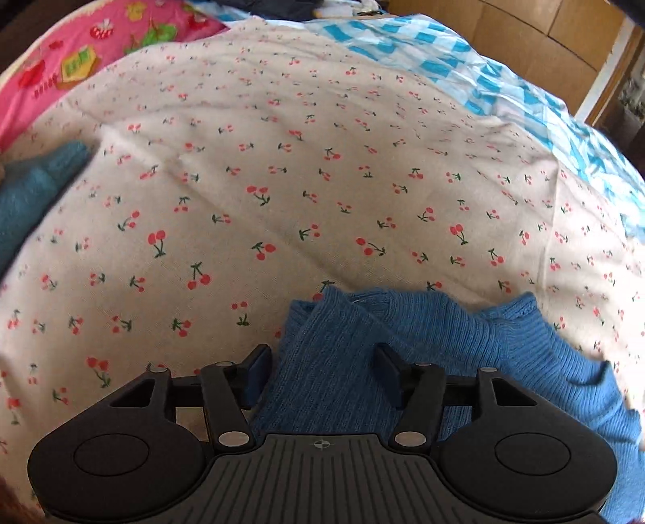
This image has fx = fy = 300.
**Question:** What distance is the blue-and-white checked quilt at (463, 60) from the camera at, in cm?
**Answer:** About 52.1 cm

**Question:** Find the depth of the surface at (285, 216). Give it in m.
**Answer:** About 0.183 m

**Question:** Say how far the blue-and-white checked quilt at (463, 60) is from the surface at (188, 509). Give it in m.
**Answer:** About 0.824 m

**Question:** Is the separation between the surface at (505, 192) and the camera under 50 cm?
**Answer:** Yes

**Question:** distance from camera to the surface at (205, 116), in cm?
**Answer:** About 22.6 cm

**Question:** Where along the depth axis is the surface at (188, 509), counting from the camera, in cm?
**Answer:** About 3.5 cm

